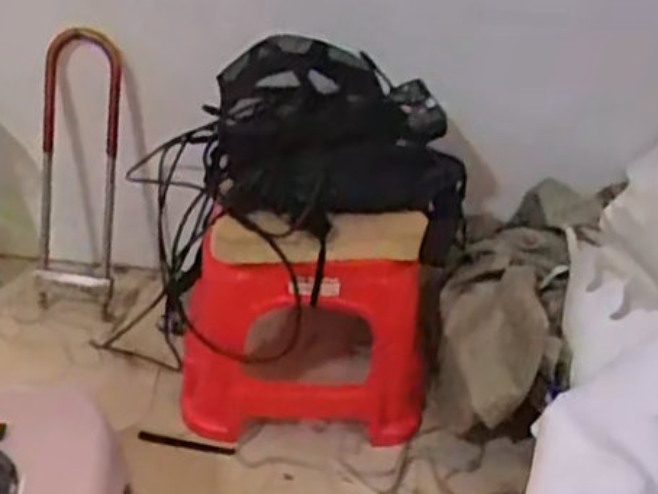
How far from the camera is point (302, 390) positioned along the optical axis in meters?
1.253

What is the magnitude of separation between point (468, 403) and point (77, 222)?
2.285ft

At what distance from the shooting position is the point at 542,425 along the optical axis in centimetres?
109.8

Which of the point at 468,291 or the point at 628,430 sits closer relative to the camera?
the point at 628,430

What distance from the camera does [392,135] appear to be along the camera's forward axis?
45.95 inches

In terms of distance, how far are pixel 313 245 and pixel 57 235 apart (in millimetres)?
633

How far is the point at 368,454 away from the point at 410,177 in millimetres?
375

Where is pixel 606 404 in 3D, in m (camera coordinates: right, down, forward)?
(0.332, 0.189, 1.092)

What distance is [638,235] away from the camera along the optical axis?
120.4cm

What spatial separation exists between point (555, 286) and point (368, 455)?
34.0 cm

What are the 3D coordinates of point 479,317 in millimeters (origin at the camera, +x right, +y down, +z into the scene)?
(199, 94, 1215)

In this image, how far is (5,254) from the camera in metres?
1.460

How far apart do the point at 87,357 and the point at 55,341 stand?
88 millimetres

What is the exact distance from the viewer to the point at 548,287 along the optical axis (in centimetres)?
123.9

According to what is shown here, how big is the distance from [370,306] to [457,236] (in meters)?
0.188

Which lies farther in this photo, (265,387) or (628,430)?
(265,387)

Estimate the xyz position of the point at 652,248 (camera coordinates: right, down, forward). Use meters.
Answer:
(0.417, 0.002, 1.184)

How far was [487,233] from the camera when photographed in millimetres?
1327

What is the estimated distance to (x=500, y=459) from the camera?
116.6cm

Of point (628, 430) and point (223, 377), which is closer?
point (628, 430)

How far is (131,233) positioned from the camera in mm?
1512
